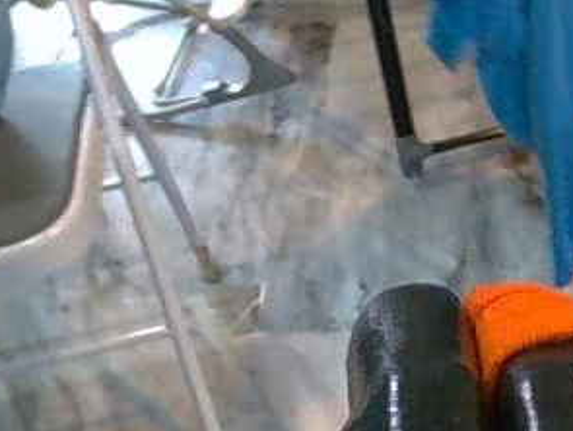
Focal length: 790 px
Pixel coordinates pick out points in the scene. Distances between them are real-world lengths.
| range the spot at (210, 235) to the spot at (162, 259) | 37 cm |
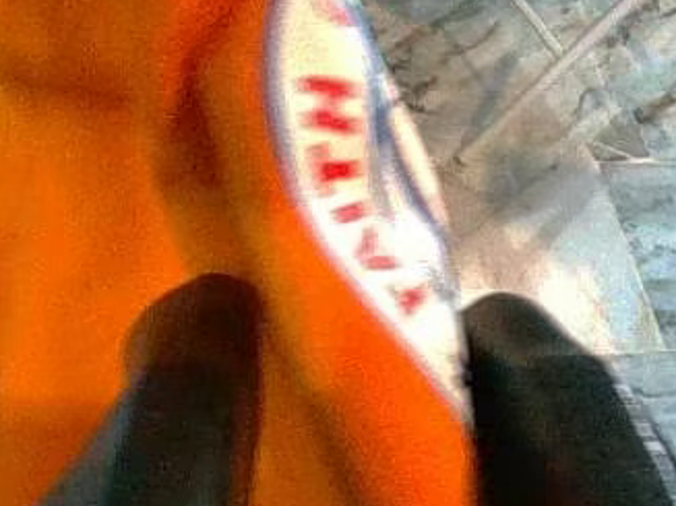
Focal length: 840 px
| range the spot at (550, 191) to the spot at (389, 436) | 114 cm |
